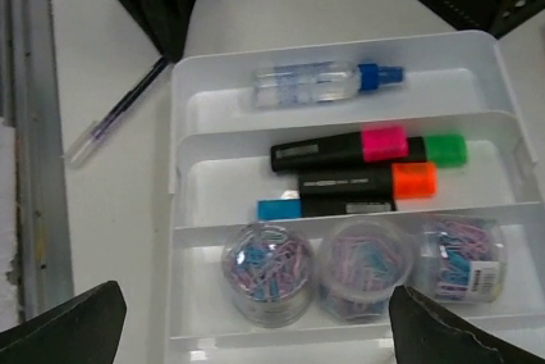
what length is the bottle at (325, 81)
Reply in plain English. The real-world length of the bottle at (325, 81) comes to approximately 129 millimeters.
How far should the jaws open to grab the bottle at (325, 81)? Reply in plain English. From the image, the width of the bottle at (325, 81) is estimated at 33 millimeters.
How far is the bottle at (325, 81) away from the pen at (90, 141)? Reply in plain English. The direct distance between the bottle at (325, 81) and the pen at (90, 141) works out to 213 millimeters.
